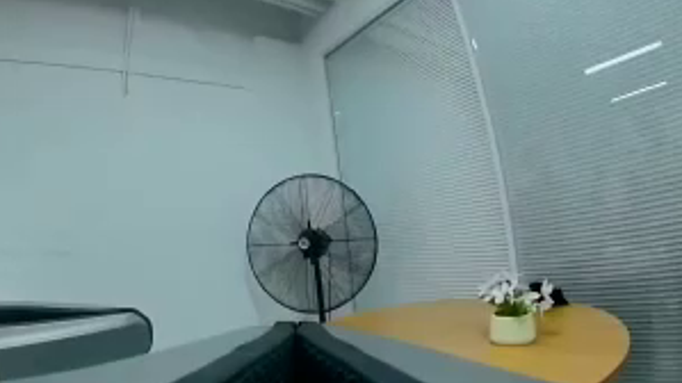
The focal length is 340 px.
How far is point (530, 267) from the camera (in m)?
1.241
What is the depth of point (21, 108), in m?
1.640
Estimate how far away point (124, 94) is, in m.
1.977
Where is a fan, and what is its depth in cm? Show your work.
Position in the image: (313, 231)
Edge pixels: (264, 196), (359, 291)
Size in the image = √((359 - 264)² + (291 - 196)²) = 134 px
Real size ≈ 77.7 cm
Distance = focal length × real size / size in the image = 340 × 77.7 / 134 = 197.1 cm
